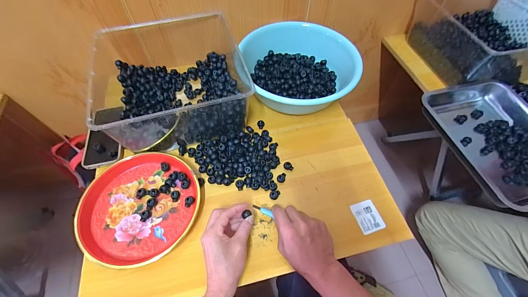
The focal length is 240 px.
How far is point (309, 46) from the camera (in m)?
0.56
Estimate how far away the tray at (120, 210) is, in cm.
47.9
